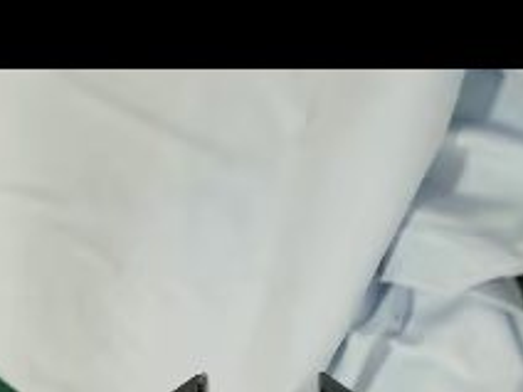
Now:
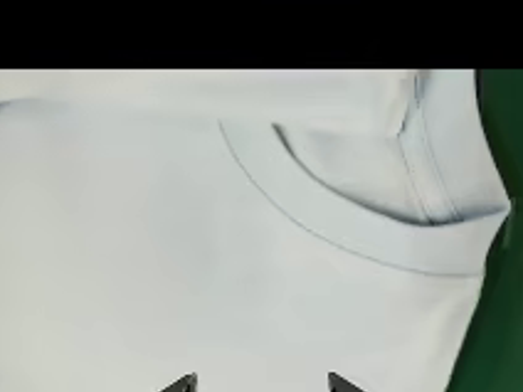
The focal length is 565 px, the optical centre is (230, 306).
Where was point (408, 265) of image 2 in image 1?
out of view
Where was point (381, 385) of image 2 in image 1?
out of view
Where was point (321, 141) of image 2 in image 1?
out of view
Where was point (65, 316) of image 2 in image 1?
[300, 381]
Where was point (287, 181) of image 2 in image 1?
out of view
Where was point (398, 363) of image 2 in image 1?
out of view
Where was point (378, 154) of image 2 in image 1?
out of view
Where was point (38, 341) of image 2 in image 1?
[261, 388]
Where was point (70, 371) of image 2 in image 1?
out of view
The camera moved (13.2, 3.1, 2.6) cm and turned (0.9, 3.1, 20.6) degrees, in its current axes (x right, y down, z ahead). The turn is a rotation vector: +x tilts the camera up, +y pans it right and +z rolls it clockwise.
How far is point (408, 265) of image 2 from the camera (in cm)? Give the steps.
Same point in image 1: out of view, so can't triangulate
Estimated depth ≈ 25.4 cm
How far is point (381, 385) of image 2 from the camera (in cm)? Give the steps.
Same point in image 1: out of view, so can't triangulate
Estimated depth ≈ 28.1 cm
